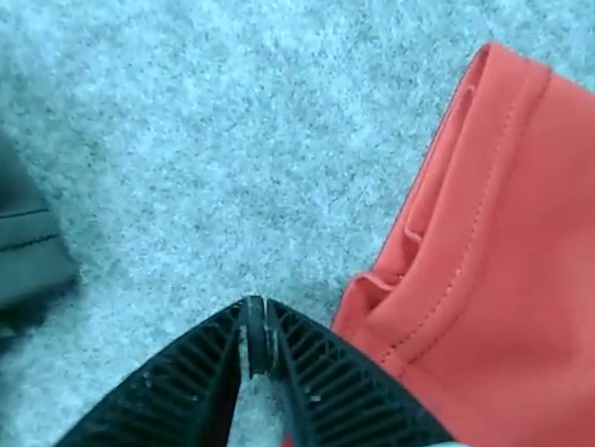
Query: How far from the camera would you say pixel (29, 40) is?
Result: 5 inches
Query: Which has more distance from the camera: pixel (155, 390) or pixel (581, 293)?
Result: pixel (581, 293)
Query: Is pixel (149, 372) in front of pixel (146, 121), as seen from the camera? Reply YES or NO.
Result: YES
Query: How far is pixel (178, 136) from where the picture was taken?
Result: 5 inches
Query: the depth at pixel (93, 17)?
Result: 5 inches
